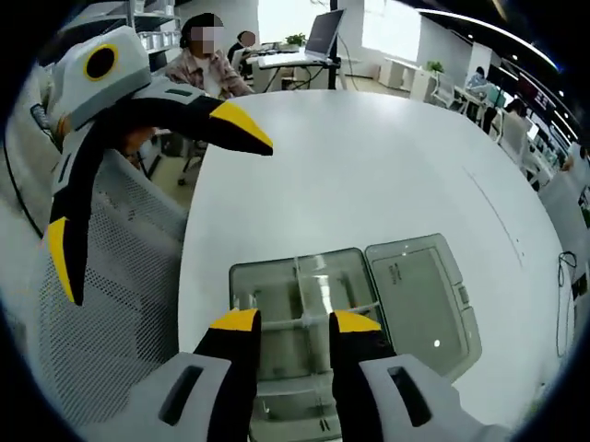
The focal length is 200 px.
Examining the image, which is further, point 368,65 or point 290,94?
point 368,65

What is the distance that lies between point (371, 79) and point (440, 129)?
468.8cm

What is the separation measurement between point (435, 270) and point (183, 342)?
275 millimetres

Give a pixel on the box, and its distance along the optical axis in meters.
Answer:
[268, 286], 0.188 meters

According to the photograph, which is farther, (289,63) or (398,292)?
(289,63)

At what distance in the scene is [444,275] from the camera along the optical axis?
160 mm

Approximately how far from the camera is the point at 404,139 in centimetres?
36.2

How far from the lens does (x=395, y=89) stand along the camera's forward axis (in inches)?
125.93

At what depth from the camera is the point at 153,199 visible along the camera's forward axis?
0.201m

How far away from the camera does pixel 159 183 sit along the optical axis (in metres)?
1.365

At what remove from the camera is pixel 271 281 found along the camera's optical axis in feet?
0.630

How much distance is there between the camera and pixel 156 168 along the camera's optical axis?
4.957 feet

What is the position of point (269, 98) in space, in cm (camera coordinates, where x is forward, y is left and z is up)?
(50.4, 8.0, 38.8)

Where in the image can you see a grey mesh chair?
(112,305)

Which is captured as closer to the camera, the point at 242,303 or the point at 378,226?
the point at 242,303

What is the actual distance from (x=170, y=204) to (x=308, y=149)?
0.794ft

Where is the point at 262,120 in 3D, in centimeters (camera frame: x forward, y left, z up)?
(40.8, 7.9, 24.8)

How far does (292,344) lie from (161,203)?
0.230 m

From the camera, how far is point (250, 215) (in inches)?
9.57
